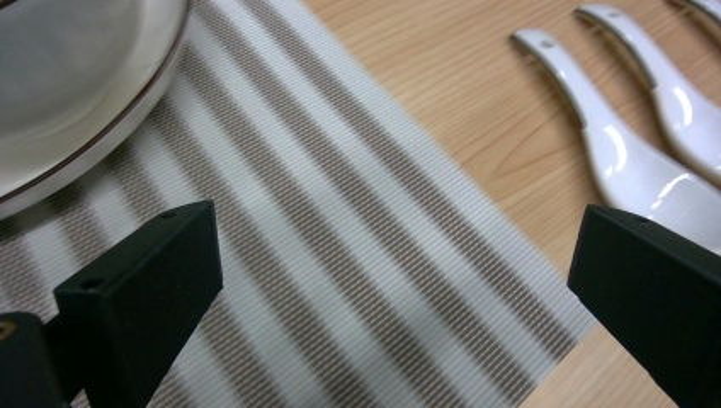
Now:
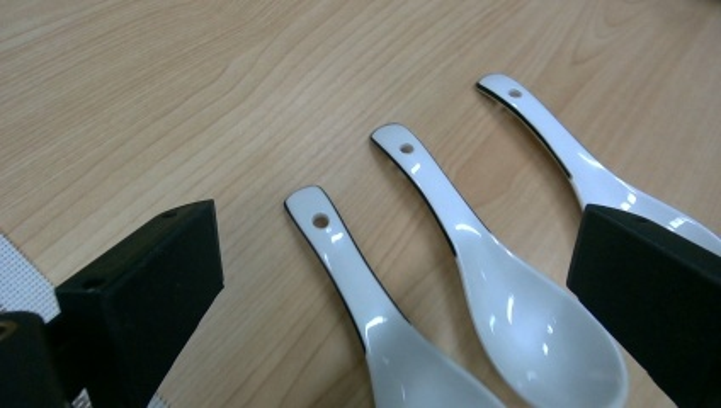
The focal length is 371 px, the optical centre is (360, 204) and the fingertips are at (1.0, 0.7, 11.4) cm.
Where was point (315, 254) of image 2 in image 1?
[547, 72]
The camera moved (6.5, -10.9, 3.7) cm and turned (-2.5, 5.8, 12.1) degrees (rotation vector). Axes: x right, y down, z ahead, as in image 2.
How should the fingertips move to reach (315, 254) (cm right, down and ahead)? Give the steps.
Match in image 1: (547, 72)
Lens distortion: small
Without the rotation = (547, 72) rotated by (2.5, -5.8, -12.1) degrees = (473, 27)
Shift in y = 27 - 254 = -227 px
Pixels from centre = 27 - 204 = -177 px
Depth = (focal length × move down - pixels from centre × move ahead) / shift = (371 × (-10.9) - (-177) × 3.7) / (-227) = (-4043.9 - (-654.9)) / (-227) = -3389 / (-227) = 14.9 cm
Right of the camera = (x - centre x) × depth / focal length = (315 - 360) × 14.9 / 371 = -1.8 cm
Down from the camera = (y - centre y) × depth / focal length = (254 - 204) × 14.9 / 371 = 2.0 cm
Offset = (right, down, depth) - fingertips = (-1.8, 2.0, 14.9) - (1.0, 0.7, 11.4) = (-2.8, 1.3, 3.5) cm
Is that point where the fingertips would close? no
